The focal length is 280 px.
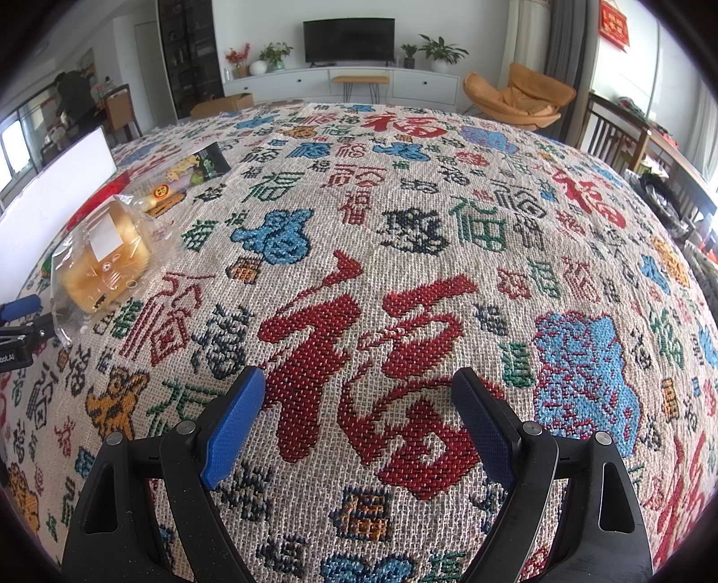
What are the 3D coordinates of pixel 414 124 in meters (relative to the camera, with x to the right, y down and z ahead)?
(0.083, -0.242, 0.330)

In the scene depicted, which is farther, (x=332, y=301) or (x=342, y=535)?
(x=332, y=301)

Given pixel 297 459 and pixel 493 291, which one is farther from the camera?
pixel 493 291

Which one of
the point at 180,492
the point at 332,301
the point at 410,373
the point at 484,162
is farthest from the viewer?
the point at 484,162

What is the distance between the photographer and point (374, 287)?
151mm

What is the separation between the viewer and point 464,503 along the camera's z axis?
8.2 centimetres

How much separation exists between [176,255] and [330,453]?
0.555 ft

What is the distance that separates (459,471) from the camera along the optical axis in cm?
9.1

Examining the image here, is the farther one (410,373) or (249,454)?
(410,373)

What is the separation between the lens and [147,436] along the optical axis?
3.70 inches

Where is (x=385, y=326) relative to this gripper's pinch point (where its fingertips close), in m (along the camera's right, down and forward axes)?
(0.014, -0.022, 0.007)

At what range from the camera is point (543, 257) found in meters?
0.166

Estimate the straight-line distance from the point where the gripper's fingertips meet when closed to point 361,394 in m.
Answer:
0.016

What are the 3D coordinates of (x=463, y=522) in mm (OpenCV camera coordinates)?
(43, 90, 77)

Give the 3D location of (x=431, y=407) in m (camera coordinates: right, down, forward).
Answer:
(0.033, 0.048, 0.110)

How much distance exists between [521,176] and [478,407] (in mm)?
274

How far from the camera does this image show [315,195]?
20.9 cm

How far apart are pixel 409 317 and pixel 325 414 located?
0.208 feet

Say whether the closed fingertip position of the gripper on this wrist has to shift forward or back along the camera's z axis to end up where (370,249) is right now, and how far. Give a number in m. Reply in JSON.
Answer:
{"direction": "forward", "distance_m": 0.040}

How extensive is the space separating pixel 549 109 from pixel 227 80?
2.933 meters

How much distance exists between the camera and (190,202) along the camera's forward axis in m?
0.217

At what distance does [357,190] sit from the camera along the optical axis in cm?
21.3

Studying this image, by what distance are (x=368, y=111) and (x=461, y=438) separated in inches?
17.83

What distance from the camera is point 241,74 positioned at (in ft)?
6.689

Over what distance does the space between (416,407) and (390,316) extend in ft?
0.159

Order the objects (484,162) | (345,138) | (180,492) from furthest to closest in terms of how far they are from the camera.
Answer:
(345,138)
(484,162)
(180,492)

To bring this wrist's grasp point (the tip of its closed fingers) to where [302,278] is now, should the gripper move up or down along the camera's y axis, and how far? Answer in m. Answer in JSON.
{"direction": "up", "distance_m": 0.047}
